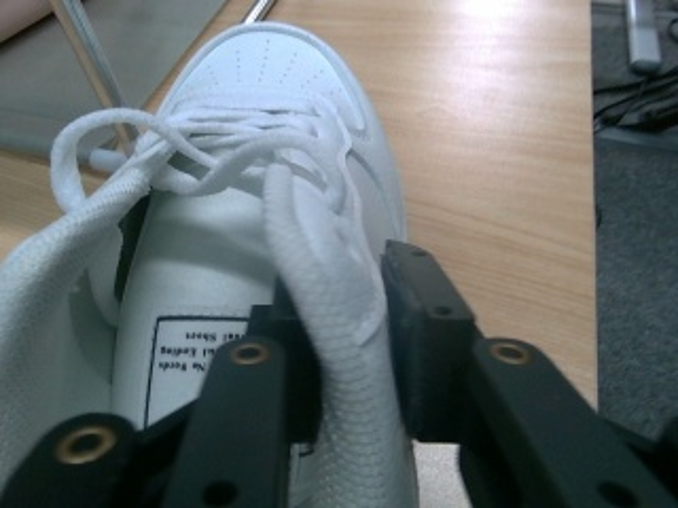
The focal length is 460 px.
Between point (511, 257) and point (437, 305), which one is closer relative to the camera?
point (437, 305)

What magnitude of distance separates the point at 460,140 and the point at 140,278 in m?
0.186

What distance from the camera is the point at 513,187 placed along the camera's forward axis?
223 mm

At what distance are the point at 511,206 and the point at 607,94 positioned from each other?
1179 mm

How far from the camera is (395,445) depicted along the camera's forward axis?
0.244 ft

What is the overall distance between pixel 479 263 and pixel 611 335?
0.779 meters

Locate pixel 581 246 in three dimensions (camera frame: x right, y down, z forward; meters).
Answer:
(0.104, -0.003, 0.203)

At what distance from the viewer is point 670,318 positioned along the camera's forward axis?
2.799 ft

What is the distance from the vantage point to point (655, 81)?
1176mm

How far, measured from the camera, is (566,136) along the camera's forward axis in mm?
241

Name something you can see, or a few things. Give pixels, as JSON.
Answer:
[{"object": "sneaker", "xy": [276, 128]}]

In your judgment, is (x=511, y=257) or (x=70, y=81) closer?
(x=511, y=257)

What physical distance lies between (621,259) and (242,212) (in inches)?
39.05

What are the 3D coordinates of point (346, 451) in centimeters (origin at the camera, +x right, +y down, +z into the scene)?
(0.1, 3.1, 7.3)

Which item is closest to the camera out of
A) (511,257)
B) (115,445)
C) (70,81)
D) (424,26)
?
(115,445)

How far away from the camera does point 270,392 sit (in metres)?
0.062

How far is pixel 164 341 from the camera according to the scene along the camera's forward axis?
92 mm

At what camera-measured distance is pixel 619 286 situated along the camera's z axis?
0.891m
